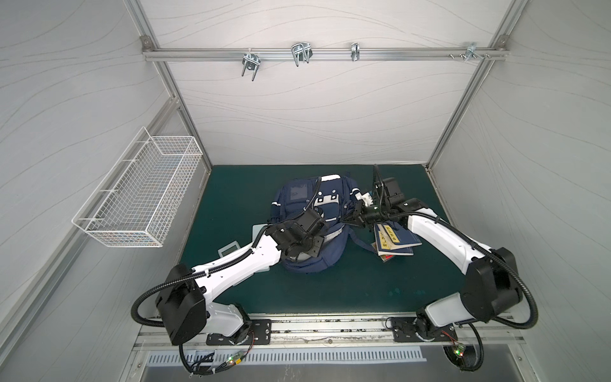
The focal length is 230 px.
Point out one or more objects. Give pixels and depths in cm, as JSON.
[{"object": "white slotted cable duct", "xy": [411, 352], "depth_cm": 72.5}]
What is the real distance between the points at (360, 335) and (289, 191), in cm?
61.9
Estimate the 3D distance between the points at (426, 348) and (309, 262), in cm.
44.9
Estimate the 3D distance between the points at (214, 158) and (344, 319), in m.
0.965
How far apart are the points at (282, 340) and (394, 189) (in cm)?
58.9
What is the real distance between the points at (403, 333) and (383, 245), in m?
0.291
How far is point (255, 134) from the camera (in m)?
1.107
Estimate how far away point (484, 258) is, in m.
0.463
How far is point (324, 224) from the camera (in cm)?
63.4
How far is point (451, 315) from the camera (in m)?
0.574
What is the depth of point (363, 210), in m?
0.742
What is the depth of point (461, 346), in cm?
72.6
